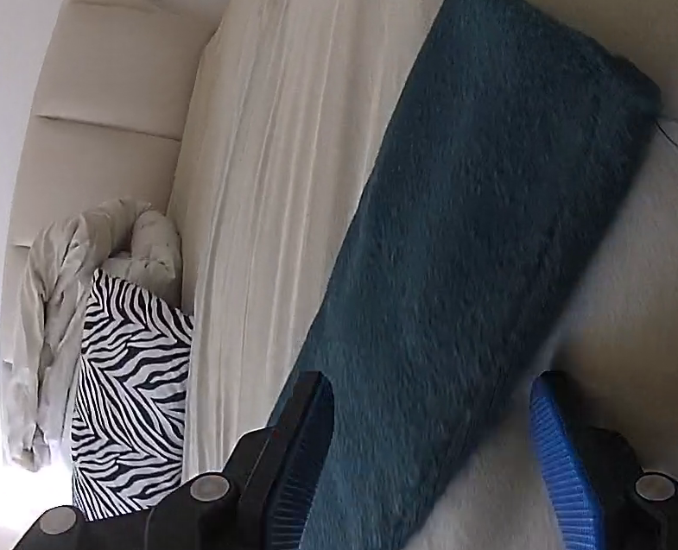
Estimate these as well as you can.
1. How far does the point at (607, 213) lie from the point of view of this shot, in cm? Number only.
10.7
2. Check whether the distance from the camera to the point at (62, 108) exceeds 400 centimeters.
no
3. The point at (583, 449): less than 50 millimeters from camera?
no
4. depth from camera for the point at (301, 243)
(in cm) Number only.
29.7
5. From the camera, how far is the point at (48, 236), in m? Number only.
1.002
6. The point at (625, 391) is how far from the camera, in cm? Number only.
10.0
